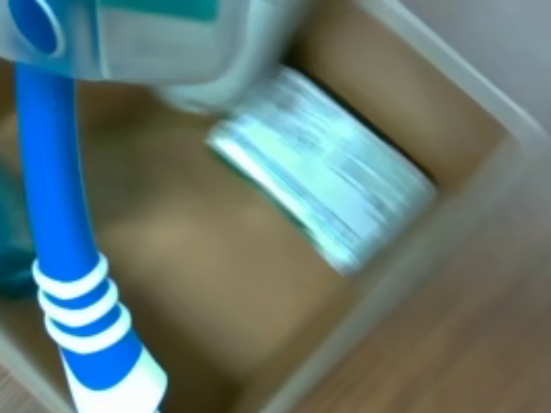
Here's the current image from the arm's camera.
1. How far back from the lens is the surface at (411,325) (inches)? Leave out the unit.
13.4
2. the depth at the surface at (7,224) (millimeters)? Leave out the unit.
213
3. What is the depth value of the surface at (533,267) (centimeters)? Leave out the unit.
35.3
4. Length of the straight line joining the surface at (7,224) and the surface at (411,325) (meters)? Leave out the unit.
0.206
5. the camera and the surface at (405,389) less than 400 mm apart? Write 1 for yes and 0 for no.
1
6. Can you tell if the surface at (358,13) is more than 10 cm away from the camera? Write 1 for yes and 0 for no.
1
